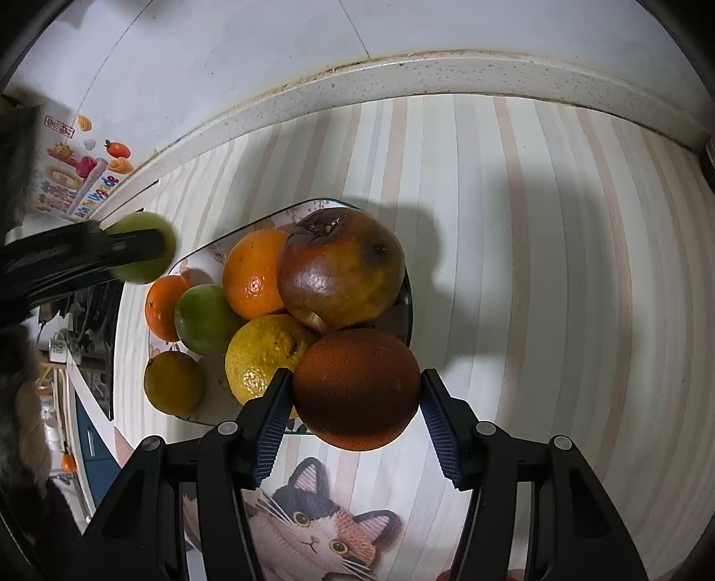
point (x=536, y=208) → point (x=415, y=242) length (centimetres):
9.2
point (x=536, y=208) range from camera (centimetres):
15.2
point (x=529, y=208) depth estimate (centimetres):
15.4
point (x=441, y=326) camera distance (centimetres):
16.5
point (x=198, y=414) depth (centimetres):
19.6
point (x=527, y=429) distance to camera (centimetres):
13.1
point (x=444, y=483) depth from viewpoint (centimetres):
14.2
